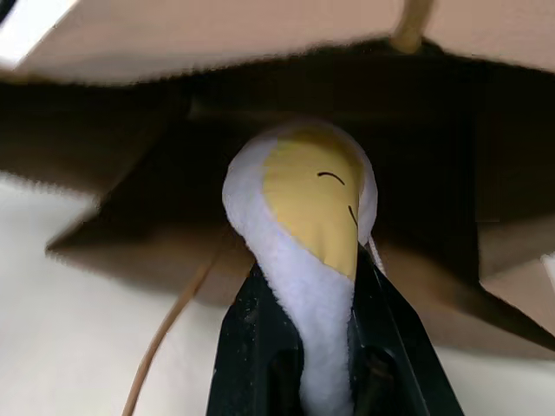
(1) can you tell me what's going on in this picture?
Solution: a dark gripper is holding a soft white and yellow plush toy with a simple drawn face at the opening of a brown paper bag.
(2) What is the distance between the camera and the egg toy at (303, 217)?
Solution: 0.061m.
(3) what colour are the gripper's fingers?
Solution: the gripper's fingers are black.
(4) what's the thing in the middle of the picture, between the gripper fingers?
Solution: a soft plush toy
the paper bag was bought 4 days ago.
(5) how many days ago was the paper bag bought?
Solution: it was bought 4 days ago.
